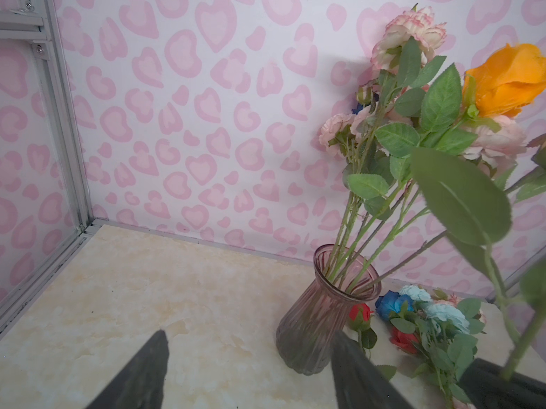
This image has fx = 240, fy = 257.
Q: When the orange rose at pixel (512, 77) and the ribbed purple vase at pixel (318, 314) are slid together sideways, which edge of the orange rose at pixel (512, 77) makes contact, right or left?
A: Left
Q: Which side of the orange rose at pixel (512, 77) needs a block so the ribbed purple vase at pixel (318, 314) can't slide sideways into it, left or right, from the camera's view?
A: Left
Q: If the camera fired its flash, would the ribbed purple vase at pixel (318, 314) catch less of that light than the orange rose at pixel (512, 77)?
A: Yes
